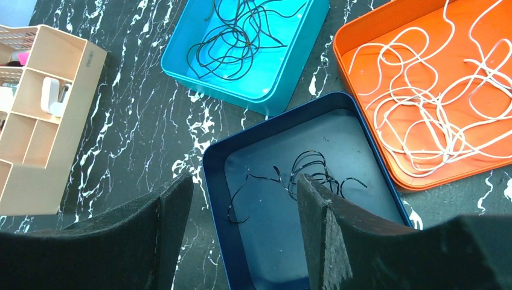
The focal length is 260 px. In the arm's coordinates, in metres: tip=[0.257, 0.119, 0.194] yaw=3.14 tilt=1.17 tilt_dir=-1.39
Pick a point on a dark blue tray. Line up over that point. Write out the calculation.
Dark blue tray: pixel (324, 127)
Spot straight below the gripper: (309, 198)
Error right in the picture ~ 0.024 m
Error up in the picture ~ 0.084 m
Picture right, in the arm's axes = (cos(yaw), sin(yaw)) = (cos(3.14), sin(3.14)) = (-1.000, 0.002)
Picture up, in the arm's axes = (-sin(yaw), cos(yaw)) = (-0.002, -1.000)
Move = error right * picture right + error up * picture up = 0.024 * (-1.000, 0.002) + 0.084 * (-0.002, -1.000) = (-0.024, -0.084) m
New position = tip + move = (0.257, 0.119) + (-0.024, -0.084) = (0.233, 0.035) m
Distance to move = sqrt((-0.024)**2 + (-0.084)**2) = 0.087 m
Lined up already (within 0.02 m)? 0.087 >= 0.02, so no
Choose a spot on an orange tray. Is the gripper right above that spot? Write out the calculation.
Orange tray: pixel (400, 14)
Spot straight below the gripper: (309, 198)
Error right in the picture ~ 0.120 m
Error up in the picture ~ 0.192 m
Picture right, in the arm's axes = (cos(yaw), sin(yaw)) = (cos(3.14), sin(3.14)) = (-1.000, 0.002)
Picture up, in the arm's axes = (-sin(yaw), cos(yaw)) = (-0.002, -1.000)
Move = error right * picture right + error up * picture up = 0.120 * (-1.000, 0.002) + 0.192 * (-0.002, -1.000) = (-0.120, -0.192) m
New position = tip + move = (0.257, 0.119) + (-0.120, -0.192) = (0.137, -0.073) m
Distance to move = sqrt((-0.120)**2 + (-0.192)**2) = 0.226 m
Lined up (within 0.02 m)? 0.226 >= 0.02, so no
